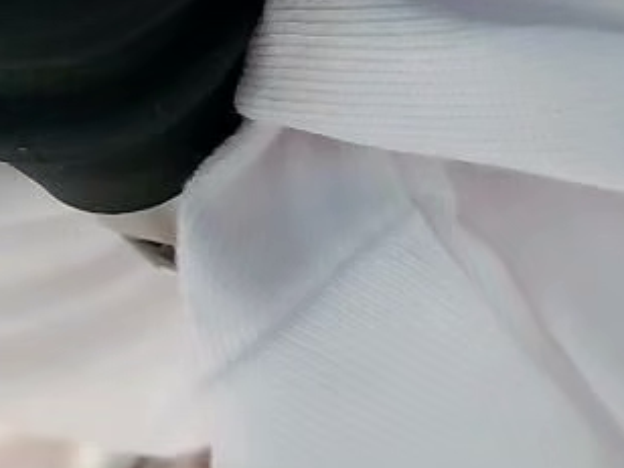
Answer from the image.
[request] Is the spot at (272, 371) at less than 4 cm from the camera? True or false?
[reply] False.
[request] Give the depth of the spot at (274, 361) relative to the camera. Use cm.
[reply] The spot at (274, 361) sits 7.9 cm from the camera.
[request] What is the depth value of the spot at (266, 118)? Use cm.
[reply] The z-distance from the camera to the spot at (266, 118) is 7.0 cm.
[request] From the camera, how far is the spot at (347, 238)? Use cm.
[reply] From the lens, the spot at (347, 238) is about 7.8 cm away.
[request] dist the spot at (207, 236) to the spot at (272, 371)? Use cm.
[reply] The vector from the spot at (207, 236) to the spot at (272, 371) has a length of 1.9 cm.
[request] How distant is the spot at (347, 238) from the spot at (266, 118)? Use cm.
[reply] Measured in 3D, the distance from the spot at (266, 118) to the spot at (347, 238) is 1.8 cm.
[request] distance from camera to the spot at (400, 347)? Use cm.
[reply] The distance from the camera to the spot at (400, 347) comes out to 8.1 cm.
[request] Need depth of the spot at (98, 201) from the camera. Use cm.
[reply] Judging by eye, the spot at (98, 201) is 7.6 cm from the camera.
